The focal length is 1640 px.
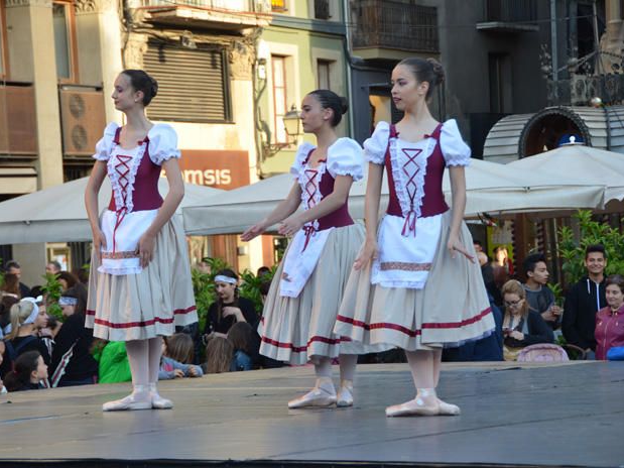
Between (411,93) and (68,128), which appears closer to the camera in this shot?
(411,93)

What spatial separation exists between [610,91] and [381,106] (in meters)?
8.66

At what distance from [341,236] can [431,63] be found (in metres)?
1.33

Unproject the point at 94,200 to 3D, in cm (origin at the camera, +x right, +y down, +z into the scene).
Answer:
(-132, -21, 993)

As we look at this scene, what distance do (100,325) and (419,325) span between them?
2.27 metres

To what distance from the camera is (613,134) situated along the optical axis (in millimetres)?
32880

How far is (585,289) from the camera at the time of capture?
14.5 m

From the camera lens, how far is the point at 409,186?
8706 millimetres

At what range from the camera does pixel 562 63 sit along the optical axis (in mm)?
42883

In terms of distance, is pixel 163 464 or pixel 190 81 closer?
pixel 163 464

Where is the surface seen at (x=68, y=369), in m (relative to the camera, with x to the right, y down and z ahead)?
(-2.07, 1.15, 13.83)

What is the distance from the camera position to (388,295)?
28.2 feet

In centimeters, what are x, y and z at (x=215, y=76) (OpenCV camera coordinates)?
(-212, -345, 3574)

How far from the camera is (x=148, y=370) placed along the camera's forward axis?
10.0 m

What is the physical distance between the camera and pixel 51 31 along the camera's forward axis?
30628mm

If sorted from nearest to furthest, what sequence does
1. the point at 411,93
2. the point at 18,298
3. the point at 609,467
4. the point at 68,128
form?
the point at 609,467 < the point at 411,93 < the point at 18,298 < the point at 68,128

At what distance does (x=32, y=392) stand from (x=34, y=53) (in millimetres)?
18239

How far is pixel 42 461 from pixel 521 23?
38959 mm

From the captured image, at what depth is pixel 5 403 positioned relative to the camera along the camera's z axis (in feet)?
37.4

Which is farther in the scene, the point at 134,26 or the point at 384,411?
the point at 134,26

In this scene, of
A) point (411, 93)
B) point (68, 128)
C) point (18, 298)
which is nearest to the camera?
point (411, 93)

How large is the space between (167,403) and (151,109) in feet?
78.8

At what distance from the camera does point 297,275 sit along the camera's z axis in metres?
9.61
